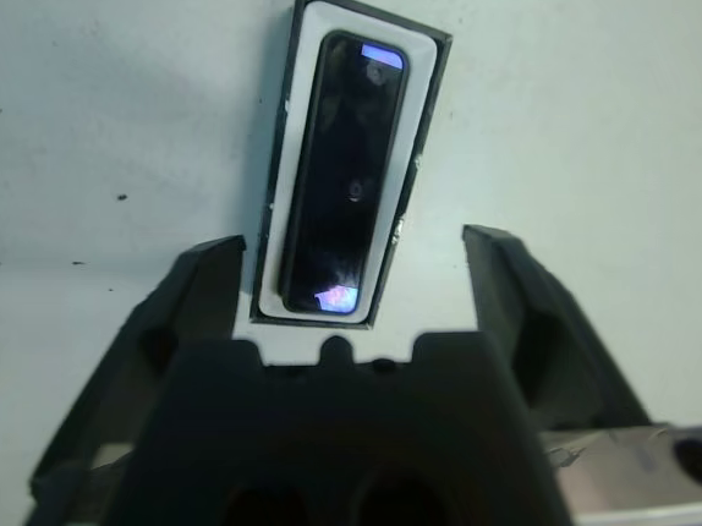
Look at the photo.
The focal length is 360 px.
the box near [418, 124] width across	47 millimeters.
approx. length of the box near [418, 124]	107 millimeters.
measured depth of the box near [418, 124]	121 millimeters.
